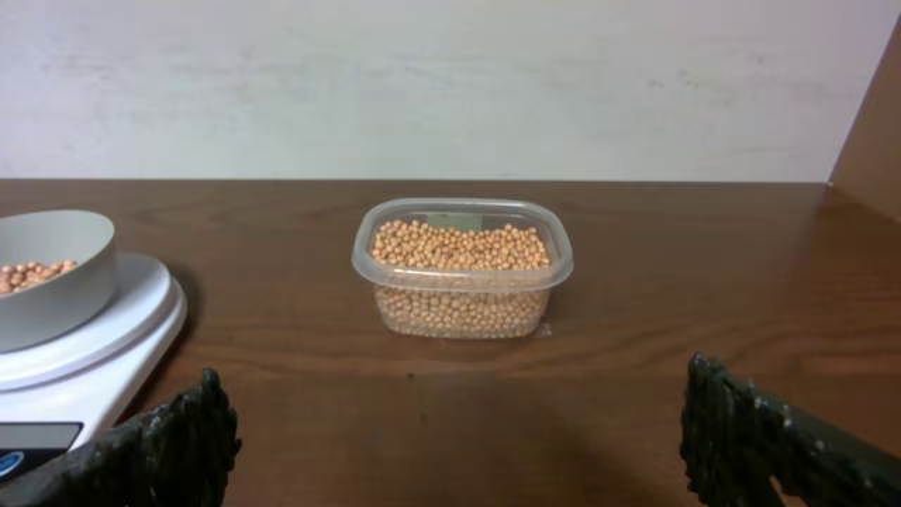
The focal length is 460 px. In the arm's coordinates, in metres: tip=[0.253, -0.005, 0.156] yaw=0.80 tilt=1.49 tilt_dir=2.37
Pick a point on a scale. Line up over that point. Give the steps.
Scale: pixel (73, 378)
Where the gripper would land: below the picture
Error right in the picture ~ -0.236 m
Error up in the picture ~ 0.142 m
Picture right, in the arm's axes = (cos(yaw), sin(yaw)) = (cos(0.80), sin(0.80)) = (0.697, 0.717)
Picture up, in the arm's axes = (-sin(yaw), cos(yaw)) = (-0.717, 0.697)
Move = error right * picture right + error up * picture up = -0.236 * (0.697, 0.717) + 0.142 * (-0.717, 0.697) = (-0.266, -0.070) m
Goal = tip + move = (0.253, -0.005) + (-0.266, -0.070) = (-0.013, -0.075) m
Length of the move = sqrt((-0.266)**2 + (-0.070)**2) = 0.275 m
Already lined up (within 0.02 m)? 0.275 >= 0.02, so no
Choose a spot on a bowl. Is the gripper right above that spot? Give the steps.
Bowl: pixel (48, 237)
Where the gripper would land: below the picture
Error right in the picture ~ -0.304 m
Error up in the picture ~ 0.236 m
Picture right, in the arm's axes = (cos(yaw), sin(yaw)) = (cos(0.80), sin(0.80)) = (0.697, 0.717)
Picture up, in the arm's axes = (-sin(yaw), cos(yaw)) = (-0.717, 0.697)
Move = error right * picture right + error up * picture up = -0.304 * (0.697, 0.717) + 0.236 * (-0.717, 0.697) = (-0.381, -0.053) m
Goal = tip + move = (0.253, -0.005) + (-0.381, -0.053) = (-0.128, -0.058) m
Length of the move = sqrt((-0.381)**2 + (-0.053)**2) = 0.385 m
Lined up (within 0.02 m)? 0.385 >= 0.02, so no
